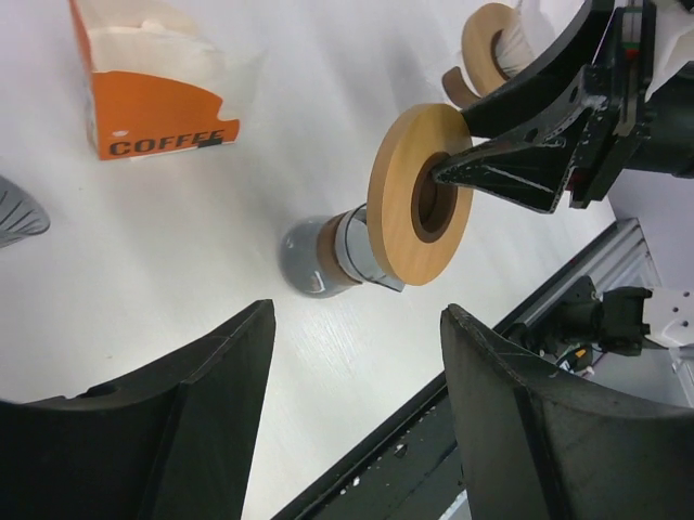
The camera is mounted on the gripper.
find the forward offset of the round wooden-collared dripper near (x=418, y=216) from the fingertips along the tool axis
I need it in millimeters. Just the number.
113

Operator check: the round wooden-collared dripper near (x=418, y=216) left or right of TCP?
right

